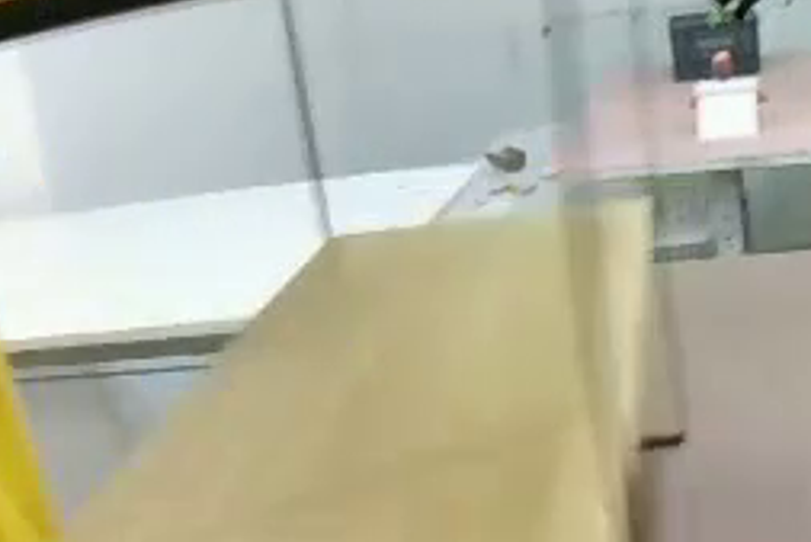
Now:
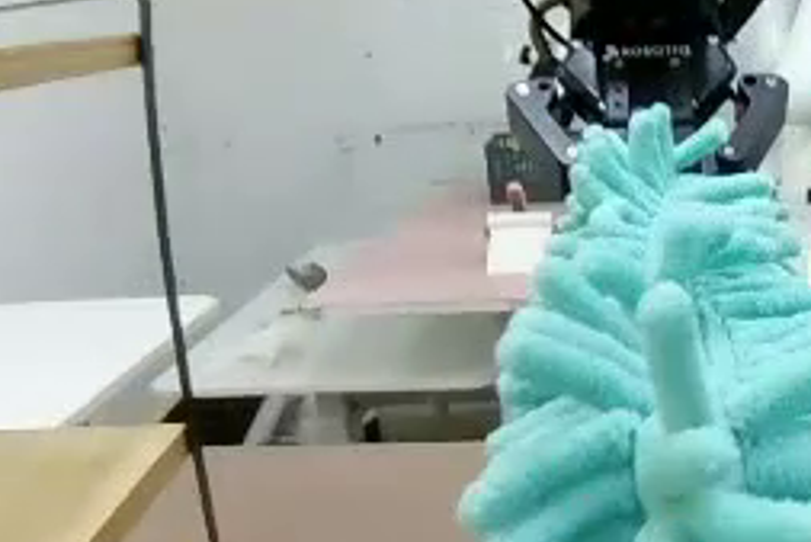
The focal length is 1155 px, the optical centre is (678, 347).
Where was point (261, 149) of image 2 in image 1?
[433, 45]
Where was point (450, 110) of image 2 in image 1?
out of view
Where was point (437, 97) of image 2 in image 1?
out of view
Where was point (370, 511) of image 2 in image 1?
[713, 302]
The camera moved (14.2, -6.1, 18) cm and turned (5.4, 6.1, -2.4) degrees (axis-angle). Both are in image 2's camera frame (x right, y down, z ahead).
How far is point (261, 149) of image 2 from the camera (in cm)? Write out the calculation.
In image 1: (433, 45)
Lens distortion: too large to triangulate
Depth by eye: about 324.4 cm
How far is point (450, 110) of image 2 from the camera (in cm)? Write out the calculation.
In image 1: out of view, so can't triangulate
Depth by eye: about 327.3 cm
